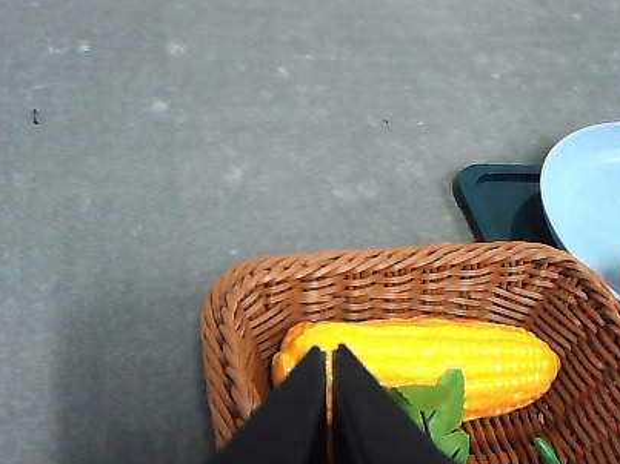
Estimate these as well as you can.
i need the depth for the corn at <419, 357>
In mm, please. approximately 300 mm
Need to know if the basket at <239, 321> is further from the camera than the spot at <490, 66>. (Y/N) N
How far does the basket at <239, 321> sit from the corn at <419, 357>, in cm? approximately 7.8 cm
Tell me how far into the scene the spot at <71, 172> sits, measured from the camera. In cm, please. approximately 42.7 cm
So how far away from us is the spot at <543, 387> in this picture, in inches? approximately 12.8 in
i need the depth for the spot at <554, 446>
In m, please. approximately 0.336 m
